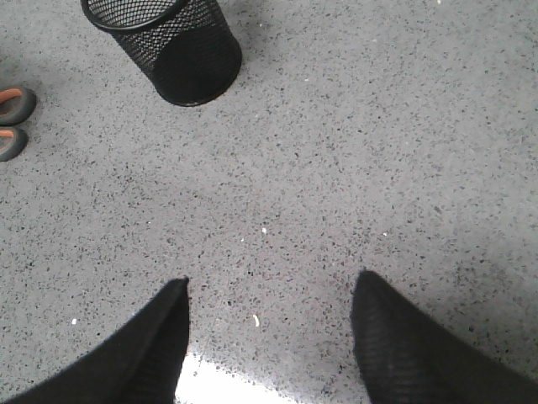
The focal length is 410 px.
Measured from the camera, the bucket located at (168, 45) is 0.289m away.
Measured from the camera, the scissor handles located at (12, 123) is 0.390m away.
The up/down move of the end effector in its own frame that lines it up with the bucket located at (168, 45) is 0.066m up.
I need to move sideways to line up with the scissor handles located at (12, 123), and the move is 0.240m left.
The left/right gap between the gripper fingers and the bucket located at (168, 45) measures 0.070m left.
